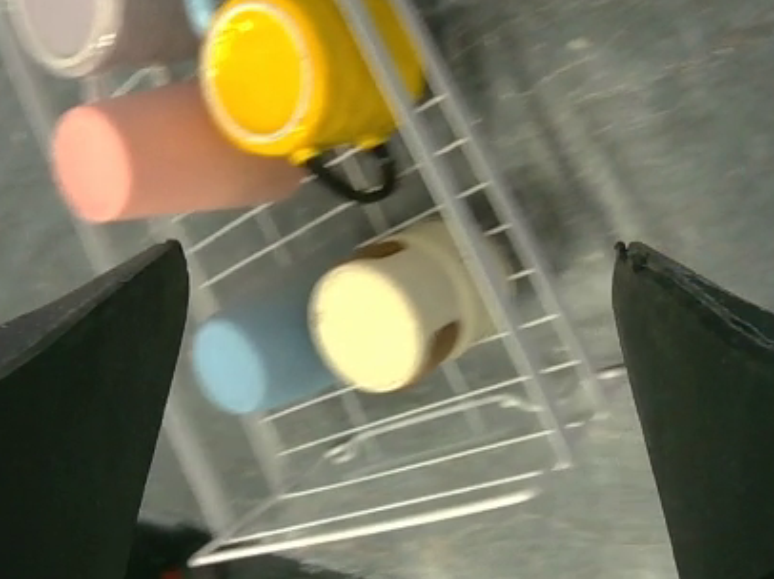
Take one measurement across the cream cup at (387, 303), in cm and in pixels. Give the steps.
Real size ≈ 6.3 cm
Edges: (362, 254), (424, 374)
Apparent size = √((424 − 362)² + (374 − 254)²) = 135 px
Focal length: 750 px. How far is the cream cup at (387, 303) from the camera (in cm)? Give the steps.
Depth = focal length × real size ÷ apparent size = 750 × 6.3 ÷ 135 = 35.0 cm
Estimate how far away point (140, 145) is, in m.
0.367
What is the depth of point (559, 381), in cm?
44.7
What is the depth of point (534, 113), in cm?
42.8
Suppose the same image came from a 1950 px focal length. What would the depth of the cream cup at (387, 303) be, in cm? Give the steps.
Depth = focal length × real size ÷ apparent size = 1950 × 6.3 ÷ 135 = 91.0 cm
